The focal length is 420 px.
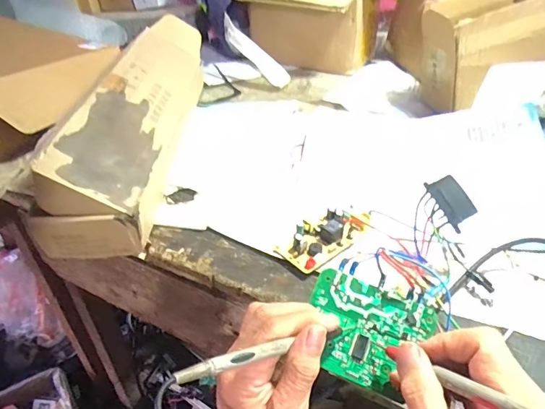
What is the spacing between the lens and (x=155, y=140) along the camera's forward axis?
1.614 feet

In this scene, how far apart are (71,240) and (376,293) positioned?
28.8 centimetres

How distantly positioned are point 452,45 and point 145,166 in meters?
0.399

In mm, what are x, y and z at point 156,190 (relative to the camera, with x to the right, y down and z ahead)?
(-131, -16, 475)

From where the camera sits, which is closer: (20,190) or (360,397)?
(360,397)

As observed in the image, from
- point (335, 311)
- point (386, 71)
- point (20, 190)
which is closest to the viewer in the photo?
point (335, 311)

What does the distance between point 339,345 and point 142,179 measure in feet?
0.844

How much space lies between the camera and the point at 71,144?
414mm

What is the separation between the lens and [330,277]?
345 millimetres

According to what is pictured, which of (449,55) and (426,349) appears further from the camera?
(449,55)

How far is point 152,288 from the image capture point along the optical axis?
0.541 metres

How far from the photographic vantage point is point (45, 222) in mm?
384

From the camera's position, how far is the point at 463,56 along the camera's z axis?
524 mm

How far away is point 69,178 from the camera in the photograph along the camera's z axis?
384mm

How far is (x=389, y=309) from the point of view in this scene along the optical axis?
0.331m

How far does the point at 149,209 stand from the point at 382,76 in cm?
46.4

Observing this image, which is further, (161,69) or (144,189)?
(161,69)

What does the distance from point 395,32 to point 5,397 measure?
1133 mm

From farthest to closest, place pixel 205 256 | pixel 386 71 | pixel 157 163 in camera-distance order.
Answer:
pixel 386 71, pixel 157 163, pixel 205 256

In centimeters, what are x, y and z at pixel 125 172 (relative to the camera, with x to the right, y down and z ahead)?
(-15.2, -3.3, 43.6)

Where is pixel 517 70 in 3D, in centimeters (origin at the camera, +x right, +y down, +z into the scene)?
(27.9, -15.3, 47.9)

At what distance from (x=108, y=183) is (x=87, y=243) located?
62 millimetres

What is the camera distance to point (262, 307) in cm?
31.0
